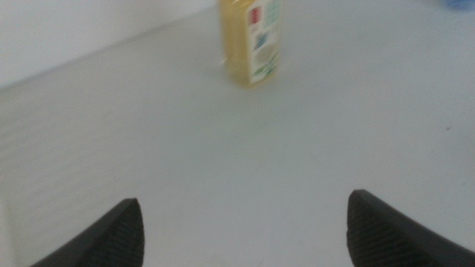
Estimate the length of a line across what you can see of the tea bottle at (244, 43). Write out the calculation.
Physical span ≈ 6.6 cm
Opposite edges: (223, 43), (278, 43)
Apparent span = 278 - 223 = 55 px
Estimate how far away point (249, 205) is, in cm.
35.1
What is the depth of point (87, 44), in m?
0.469
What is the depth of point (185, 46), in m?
0.509
